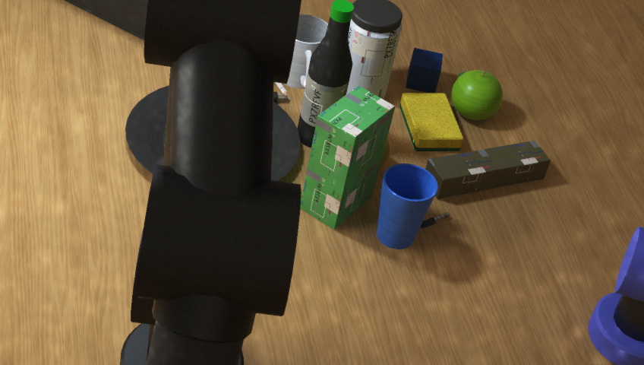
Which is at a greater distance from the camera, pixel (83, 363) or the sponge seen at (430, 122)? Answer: sponge seen at (430, 122)
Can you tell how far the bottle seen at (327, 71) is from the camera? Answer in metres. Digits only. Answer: 1.63
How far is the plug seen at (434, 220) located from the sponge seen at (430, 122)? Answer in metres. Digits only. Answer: 0.20
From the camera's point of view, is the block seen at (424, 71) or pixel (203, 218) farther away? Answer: block seen at (424, 71)
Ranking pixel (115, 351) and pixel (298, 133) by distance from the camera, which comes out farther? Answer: pixel (298, 133)
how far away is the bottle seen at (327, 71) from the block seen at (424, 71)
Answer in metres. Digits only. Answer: 0.26
